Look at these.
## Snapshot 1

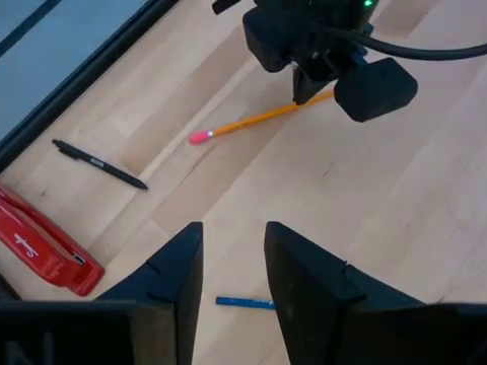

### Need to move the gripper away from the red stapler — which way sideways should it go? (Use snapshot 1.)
right

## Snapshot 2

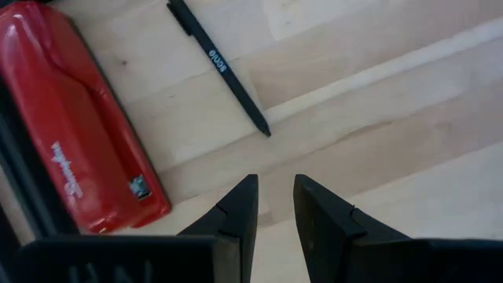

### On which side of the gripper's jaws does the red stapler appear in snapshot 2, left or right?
left

